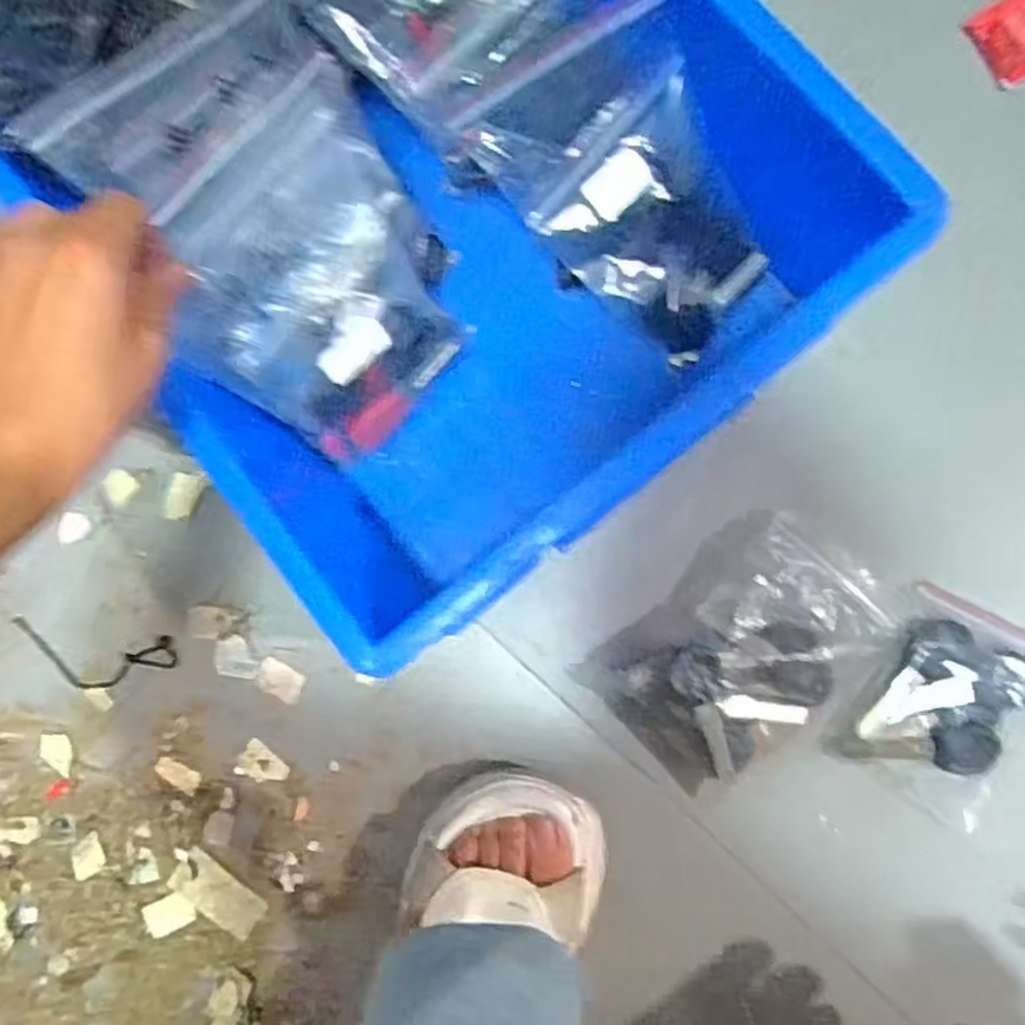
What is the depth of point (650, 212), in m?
0.410
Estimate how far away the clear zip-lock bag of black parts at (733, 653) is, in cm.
42.9
